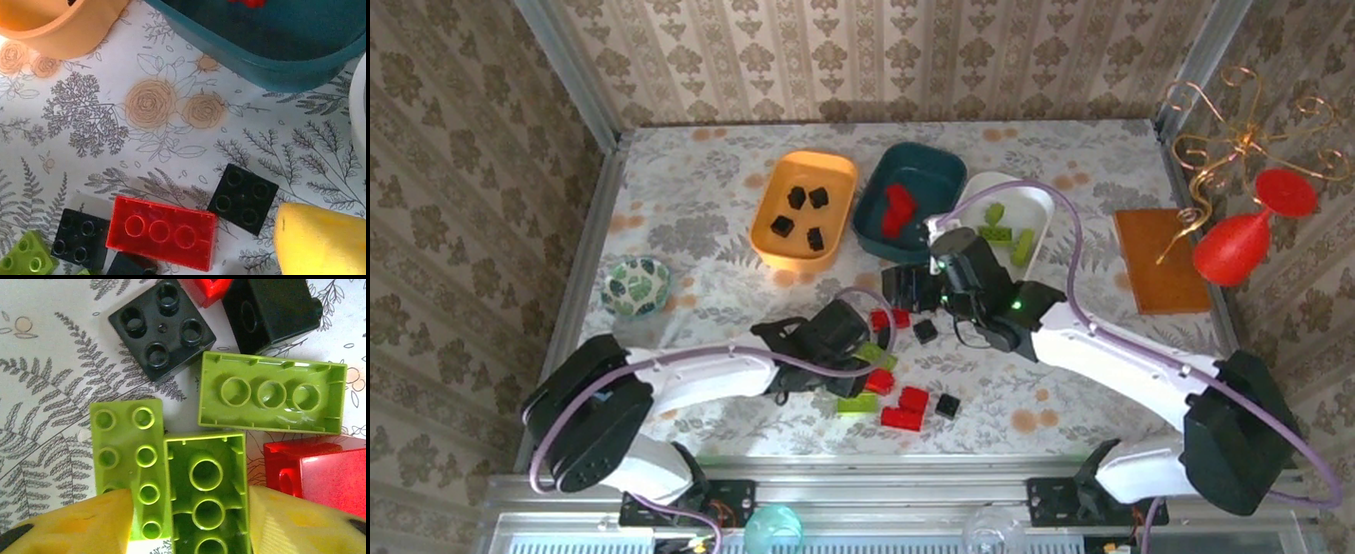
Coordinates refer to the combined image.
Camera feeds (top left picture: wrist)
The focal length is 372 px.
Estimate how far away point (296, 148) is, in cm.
23.6
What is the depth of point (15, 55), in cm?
34.7
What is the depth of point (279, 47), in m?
0.264
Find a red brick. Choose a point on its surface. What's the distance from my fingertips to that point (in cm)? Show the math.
Where the fingertips would meet: at (133, 224), depth ≈ 9.3 cm
Red brick: at (162, 233), depth ≈ 22.3 cm
Forward = object depth - fingertip depth = 22.3 - 9.3 = 13.0 cm
Right of the fingertips ≈ 1.9 cm
Down from the fingertips ≈ 5.5 cm
Straight-line distance = √(forward² + right² + down²) = √(13.0² + 1.9² + 5.5²) = 14.2 cm
